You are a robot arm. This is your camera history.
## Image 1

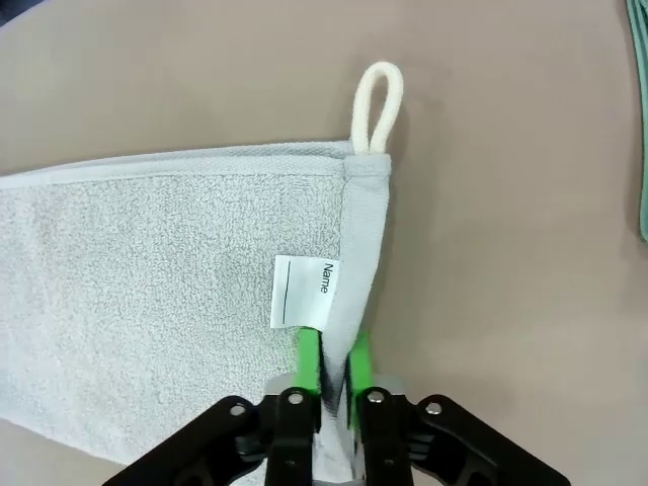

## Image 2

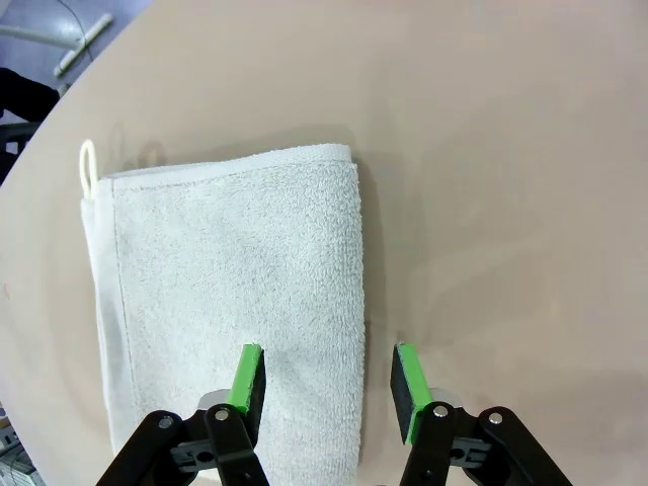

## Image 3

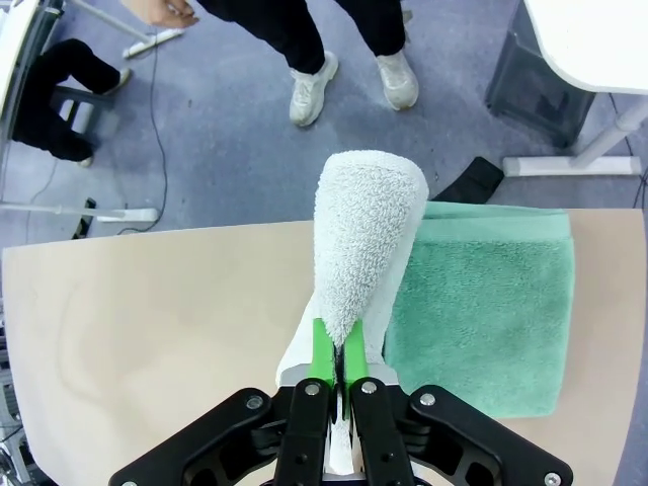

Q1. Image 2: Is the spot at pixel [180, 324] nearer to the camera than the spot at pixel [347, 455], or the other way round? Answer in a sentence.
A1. Of the spot at pixel [347, 455] and the spot at pixel [180, 324], the lower depth value goes to the spot at pixel [347, 455].

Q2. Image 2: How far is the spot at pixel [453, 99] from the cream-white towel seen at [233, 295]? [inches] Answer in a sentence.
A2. The 3D distance between the spot at pixel [453, 99] and the cream-white towel seen at [233, 295] comes to 5.3 inches.

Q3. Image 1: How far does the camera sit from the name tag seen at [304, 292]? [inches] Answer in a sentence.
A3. The range from the camera to the name tag seen at [304, 292] is 5.8 inches.

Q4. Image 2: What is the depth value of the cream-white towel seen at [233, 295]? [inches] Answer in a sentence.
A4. Relative to the camera, the cream-white towel seen at [233, 295] sits at a depth of 6.9 inches.

